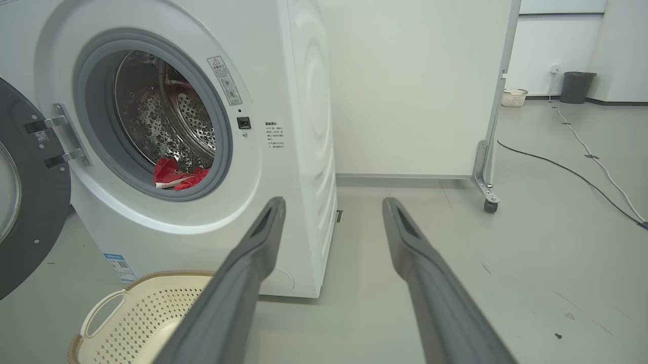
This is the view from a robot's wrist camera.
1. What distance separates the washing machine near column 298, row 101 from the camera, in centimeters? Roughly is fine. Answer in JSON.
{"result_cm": 45}
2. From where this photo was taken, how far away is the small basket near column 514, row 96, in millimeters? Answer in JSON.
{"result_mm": 2506}
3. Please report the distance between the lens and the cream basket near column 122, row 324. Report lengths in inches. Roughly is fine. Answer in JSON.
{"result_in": 21}
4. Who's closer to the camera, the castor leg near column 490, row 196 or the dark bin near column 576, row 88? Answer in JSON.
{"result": "castor leg"}
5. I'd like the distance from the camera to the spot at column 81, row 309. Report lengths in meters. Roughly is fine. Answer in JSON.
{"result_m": 0.69}
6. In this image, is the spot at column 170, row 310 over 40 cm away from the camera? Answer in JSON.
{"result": true}
